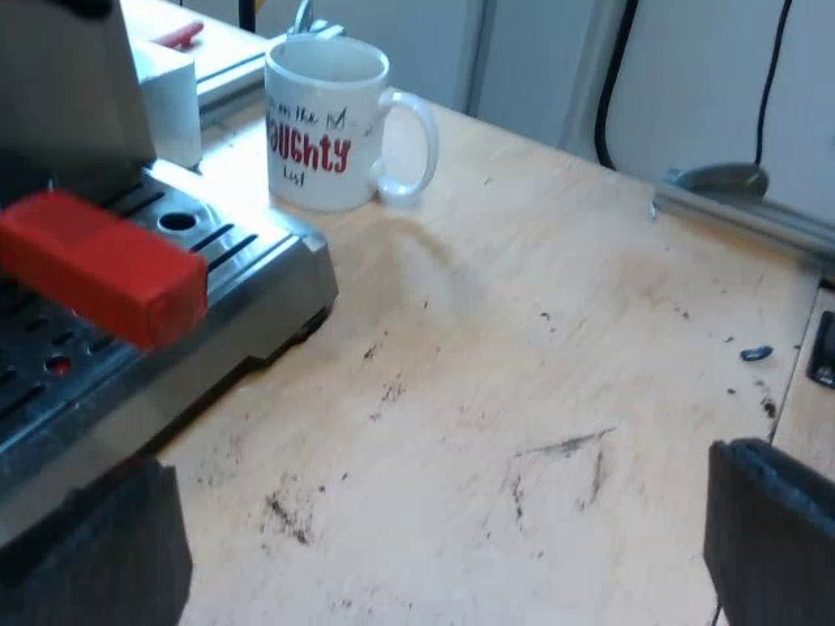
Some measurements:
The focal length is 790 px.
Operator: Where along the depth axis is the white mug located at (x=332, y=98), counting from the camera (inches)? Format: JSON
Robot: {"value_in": 19.7}
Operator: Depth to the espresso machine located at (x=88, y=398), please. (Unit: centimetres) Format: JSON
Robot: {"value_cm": 32.2}
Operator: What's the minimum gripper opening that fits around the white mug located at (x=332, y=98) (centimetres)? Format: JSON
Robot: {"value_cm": 11.2}
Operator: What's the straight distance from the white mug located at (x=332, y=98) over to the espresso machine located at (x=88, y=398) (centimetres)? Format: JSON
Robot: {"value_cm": 26.2}
